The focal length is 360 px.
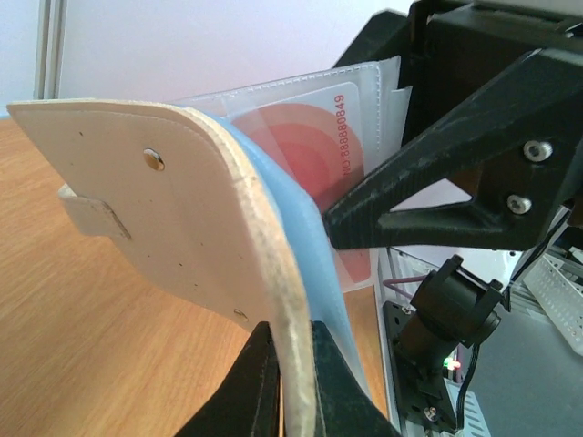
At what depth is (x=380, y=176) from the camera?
0.336 feet

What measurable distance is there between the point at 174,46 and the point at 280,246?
683 mm

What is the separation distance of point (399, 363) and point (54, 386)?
36.6 centimetres

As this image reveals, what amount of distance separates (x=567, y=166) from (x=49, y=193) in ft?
1.854

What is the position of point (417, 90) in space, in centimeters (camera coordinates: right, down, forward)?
(5.6, -5.4, 15.4)

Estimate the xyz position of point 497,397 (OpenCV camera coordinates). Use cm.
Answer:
(27.8, 24.1, 46.8)

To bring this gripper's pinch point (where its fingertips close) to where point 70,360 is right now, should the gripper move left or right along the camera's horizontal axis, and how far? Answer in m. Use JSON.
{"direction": "left", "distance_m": 0.189}

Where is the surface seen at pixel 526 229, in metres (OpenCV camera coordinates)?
(0.079, 0.005, 0.118)

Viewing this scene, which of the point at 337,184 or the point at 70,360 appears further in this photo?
the point at 70,360

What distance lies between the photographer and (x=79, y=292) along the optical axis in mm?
368

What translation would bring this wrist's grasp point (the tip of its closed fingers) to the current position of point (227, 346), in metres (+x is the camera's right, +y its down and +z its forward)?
(-0.066, 0.106, 0.286)

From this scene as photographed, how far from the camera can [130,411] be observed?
0.288 m

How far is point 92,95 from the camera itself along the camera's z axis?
699 millimetres

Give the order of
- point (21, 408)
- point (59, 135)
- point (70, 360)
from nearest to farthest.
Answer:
1. point (59, 135)
2. point (21, 408)
3. point (70, 360)

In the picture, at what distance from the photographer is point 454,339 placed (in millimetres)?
417

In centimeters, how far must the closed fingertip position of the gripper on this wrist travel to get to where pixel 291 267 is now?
3.4

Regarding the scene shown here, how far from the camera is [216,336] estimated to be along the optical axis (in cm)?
38.7

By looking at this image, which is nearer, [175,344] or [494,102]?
[494,102]

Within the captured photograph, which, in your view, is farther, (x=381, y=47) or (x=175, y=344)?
(x=175, y=344)

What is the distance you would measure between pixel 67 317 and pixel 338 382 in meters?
0.362

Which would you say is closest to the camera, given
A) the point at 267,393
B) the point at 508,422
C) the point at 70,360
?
the point at 267,393

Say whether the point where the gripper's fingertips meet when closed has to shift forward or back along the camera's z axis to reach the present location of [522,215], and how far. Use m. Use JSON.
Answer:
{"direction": "forward", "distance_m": 0.020}

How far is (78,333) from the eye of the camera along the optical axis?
1.079 ft

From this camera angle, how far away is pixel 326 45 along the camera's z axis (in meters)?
0.609

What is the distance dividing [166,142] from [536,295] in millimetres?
940

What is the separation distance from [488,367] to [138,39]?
0.798 metres

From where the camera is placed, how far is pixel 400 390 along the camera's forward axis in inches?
15.99
